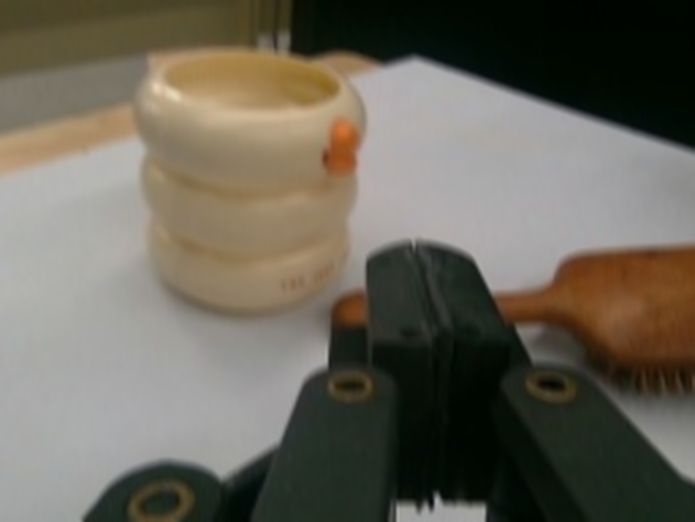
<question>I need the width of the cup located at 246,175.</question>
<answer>Looks like 3.8 in.</answer>
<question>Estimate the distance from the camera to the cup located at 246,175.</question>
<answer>Roughly 9.3 in.</answer>
